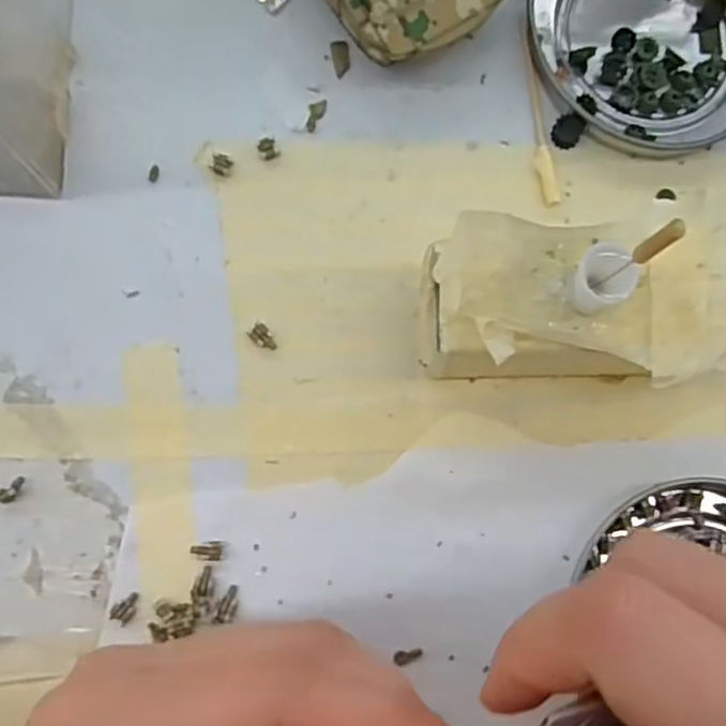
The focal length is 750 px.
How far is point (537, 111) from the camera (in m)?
0.23
